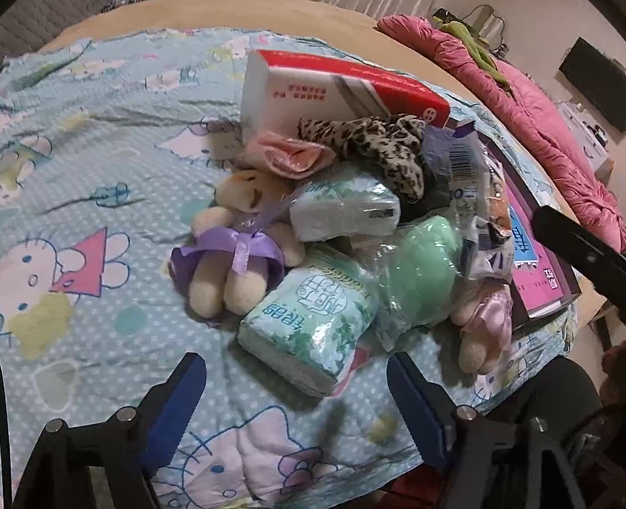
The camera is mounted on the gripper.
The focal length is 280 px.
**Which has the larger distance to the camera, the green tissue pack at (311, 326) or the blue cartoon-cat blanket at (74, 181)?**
the blue cartoon-cat blanket

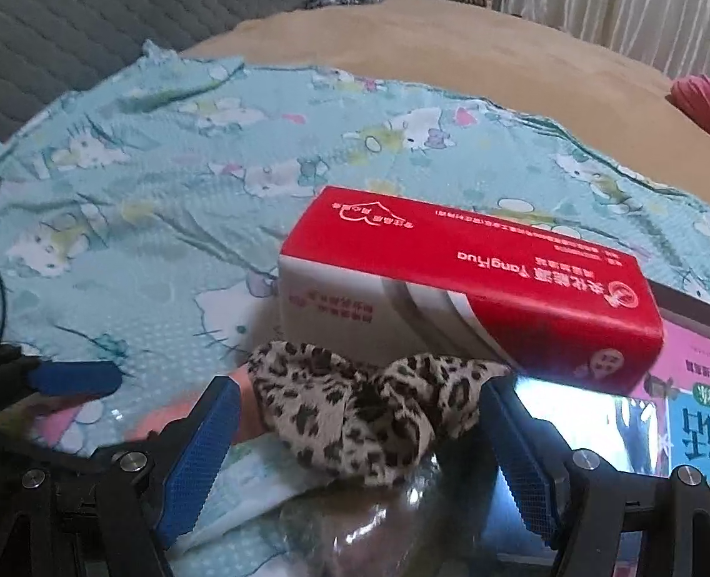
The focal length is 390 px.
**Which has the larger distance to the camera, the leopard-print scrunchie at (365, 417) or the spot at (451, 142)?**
the spot at (451, 142)

